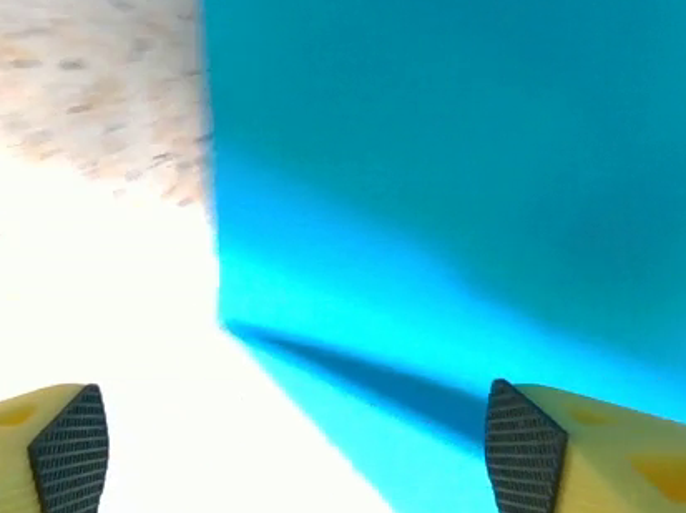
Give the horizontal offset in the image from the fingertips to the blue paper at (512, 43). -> right: 1.5 inches
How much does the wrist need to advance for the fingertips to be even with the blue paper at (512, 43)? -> 1.8 inches
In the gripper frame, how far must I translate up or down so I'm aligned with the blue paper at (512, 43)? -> up: 1.7 inches
